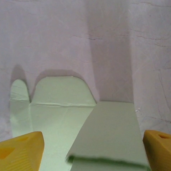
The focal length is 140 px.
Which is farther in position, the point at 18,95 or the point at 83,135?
the point at 18,95

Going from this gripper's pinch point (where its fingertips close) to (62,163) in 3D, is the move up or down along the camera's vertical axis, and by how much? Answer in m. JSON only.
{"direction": "down", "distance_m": 0.078}

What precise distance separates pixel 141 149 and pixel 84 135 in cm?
3.4

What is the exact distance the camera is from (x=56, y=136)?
0.199m

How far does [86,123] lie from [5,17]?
0.618ft

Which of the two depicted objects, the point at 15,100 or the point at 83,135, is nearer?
the point at 83,135

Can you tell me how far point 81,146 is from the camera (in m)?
0.078

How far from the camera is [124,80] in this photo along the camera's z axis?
0.155m

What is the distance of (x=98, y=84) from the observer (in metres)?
0.166

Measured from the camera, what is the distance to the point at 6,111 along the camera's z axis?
22.4 cm

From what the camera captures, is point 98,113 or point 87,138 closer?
point 87,138

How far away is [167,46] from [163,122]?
0.264 feet

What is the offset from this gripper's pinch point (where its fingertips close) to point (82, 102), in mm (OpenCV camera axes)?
(-9, -14, 84)

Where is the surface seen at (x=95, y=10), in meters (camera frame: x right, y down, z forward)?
(0.011, -0.083, 0.154)

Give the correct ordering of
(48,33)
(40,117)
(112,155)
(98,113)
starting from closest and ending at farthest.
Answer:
(112,155) < (98,113) < (48,33) < (40,117)

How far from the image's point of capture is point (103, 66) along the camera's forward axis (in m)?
0.161

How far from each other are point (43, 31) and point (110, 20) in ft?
0.282

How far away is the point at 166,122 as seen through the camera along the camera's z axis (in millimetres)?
147

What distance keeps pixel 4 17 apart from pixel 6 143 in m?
0.187

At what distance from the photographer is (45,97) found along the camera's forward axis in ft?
0.638

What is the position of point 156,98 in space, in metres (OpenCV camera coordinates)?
(0.076, 0.014, 0.147)

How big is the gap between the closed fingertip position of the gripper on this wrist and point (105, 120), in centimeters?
2.3

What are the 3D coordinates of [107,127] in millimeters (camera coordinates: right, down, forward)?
(15, 30, 98)

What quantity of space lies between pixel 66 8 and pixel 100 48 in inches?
2.47

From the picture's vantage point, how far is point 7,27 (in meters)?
0.197

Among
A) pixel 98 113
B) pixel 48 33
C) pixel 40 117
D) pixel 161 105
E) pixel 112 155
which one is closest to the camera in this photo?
pixel 112 155

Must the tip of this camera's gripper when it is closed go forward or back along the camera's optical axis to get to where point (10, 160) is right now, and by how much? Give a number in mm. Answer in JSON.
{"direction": "back", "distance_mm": 32}
